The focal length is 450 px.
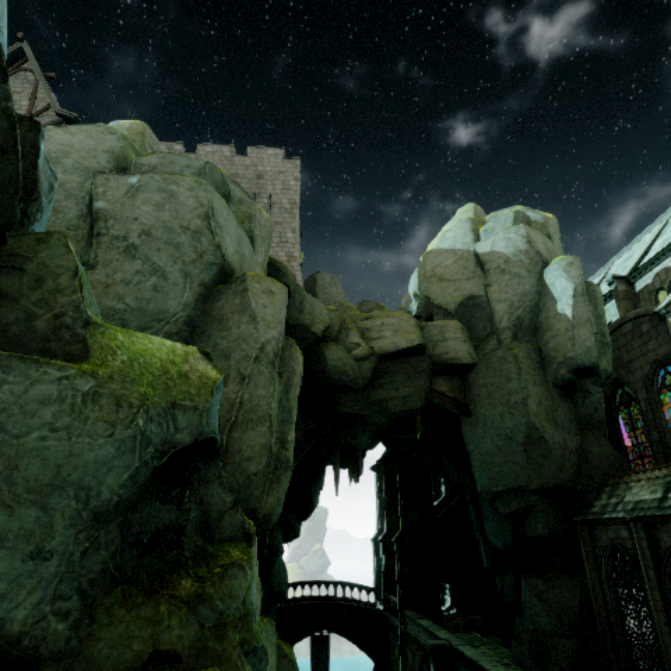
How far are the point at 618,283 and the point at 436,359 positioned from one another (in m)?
13.3

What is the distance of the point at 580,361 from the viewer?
19.4m

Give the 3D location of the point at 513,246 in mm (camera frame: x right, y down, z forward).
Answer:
(8885, -4467, 22674)

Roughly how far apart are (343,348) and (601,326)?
38.7 ft

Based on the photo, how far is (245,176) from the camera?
27.3 metres

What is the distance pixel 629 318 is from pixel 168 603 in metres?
23.3

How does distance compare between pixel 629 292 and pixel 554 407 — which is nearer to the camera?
pixel 554 407

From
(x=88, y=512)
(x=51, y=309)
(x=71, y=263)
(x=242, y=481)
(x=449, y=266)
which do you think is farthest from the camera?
(x=449, y=266)

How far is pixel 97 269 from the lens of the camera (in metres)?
9.43

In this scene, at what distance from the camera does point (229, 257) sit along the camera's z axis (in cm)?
1104

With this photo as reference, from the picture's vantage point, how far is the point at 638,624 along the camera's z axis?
15748mm

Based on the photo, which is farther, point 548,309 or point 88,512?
point 548,309

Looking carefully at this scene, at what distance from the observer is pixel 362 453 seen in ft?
76.3

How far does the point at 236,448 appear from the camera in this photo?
880 centimetres

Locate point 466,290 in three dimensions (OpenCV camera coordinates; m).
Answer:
(6.83, -2.41, 23.73)

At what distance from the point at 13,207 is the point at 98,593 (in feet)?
14.1

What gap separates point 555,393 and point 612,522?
5.45 meters

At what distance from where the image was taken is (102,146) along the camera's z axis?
482 inches

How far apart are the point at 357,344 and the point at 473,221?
11424 mm

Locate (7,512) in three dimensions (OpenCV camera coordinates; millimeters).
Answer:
(-3087, 1659, 4115)

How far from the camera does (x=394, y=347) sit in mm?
20868

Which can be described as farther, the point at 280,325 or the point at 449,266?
the point at 449,266

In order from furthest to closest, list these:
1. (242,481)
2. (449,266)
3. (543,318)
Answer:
(449,266) → (543,318) → (242,481)
